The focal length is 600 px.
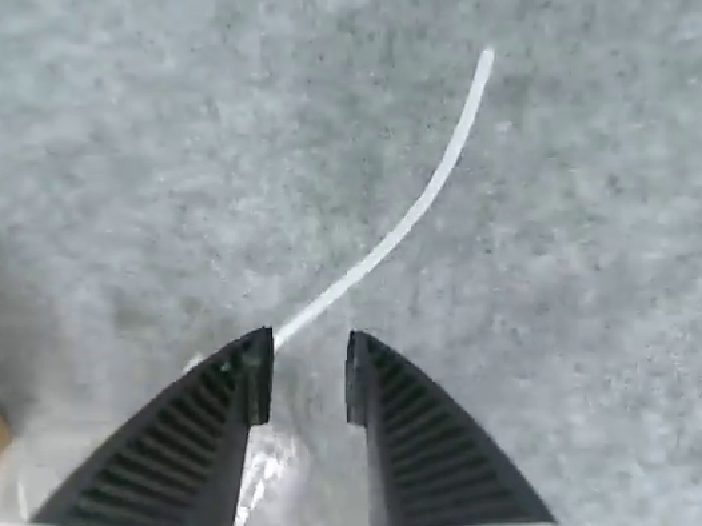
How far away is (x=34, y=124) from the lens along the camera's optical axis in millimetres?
154

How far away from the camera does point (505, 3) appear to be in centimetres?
14.9

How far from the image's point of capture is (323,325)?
0.543 feet

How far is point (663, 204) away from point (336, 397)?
10.2 centimetres

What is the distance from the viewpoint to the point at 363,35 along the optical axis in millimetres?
150

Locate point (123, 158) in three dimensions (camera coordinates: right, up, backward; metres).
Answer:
(-0.059, 0.027, -0.156)

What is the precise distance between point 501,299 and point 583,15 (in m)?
0.075

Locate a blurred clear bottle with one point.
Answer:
(274, 469)

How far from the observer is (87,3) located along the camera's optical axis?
0.149m

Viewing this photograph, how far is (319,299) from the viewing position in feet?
0.538

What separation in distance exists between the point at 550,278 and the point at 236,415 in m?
0.095

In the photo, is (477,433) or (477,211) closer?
(477,433)

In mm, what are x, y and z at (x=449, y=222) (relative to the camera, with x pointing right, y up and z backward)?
(26, 11, -160)

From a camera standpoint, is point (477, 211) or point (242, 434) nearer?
point (242, 434)

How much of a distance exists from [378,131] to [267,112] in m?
0.029

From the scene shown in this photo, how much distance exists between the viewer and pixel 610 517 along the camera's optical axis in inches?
7.07

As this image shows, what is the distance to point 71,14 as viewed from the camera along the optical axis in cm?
14.9
